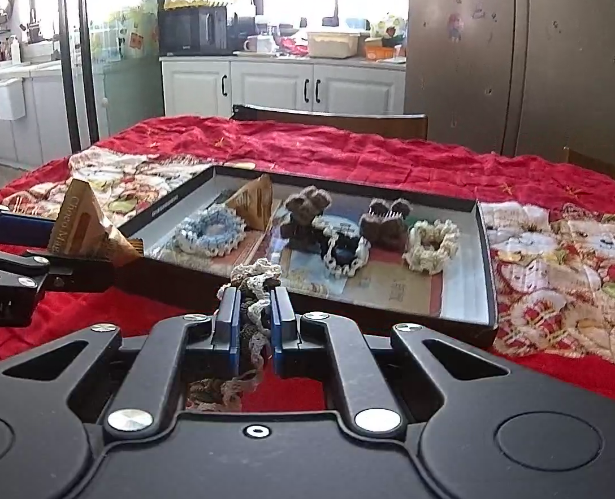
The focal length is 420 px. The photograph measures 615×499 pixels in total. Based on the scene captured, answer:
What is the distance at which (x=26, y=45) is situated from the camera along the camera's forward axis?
2.821m

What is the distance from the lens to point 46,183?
0.529 metres

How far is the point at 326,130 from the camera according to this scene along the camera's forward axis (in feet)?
2.431

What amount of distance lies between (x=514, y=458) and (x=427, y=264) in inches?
12.93

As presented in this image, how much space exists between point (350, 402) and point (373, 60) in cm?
204.9

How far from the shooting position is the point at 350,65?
1.804m

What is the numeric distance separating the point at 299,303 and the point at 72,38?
6.595 ft

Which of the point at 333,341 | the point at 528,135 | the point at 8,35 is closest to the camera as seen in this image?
the point at 333,341

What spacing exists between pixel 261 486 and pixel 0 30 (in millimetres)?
4349

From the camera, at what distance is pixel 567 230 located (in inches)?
17.71

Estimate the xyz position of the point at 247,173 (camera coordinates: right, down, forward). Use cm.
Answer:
(-7.2, -9.1, 49.9)

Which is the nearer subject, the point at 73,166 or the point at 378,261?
the point at 378,261

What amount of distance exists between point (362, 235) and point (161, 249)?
19.4 centimetres

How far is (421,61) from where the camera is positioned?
1370mm

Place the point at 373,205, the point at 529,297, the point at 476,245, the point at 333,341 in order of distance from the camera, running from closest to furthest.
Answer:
the point at 333,341 < the point at 529,297 < the point at 476,245 < the point at 373,205

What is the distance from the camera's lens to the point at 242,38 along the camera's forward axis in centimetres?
206.6

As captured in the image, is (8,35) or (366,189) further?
(8,35)

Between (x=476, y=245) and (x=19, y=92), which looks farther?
(x=19, y=92)

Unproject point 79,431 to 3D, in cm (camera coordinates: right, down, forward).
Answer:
(-3.1, 2.7, 5.0)

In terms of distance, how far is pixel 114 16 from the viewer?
179.6 cm

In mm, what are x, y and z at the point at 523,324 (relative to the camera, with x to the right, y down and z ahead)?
(180, 66, 315)

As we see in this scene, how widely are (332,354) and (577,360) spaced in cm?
29.0

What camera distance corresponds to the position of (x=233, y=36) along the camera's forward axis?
1.989m
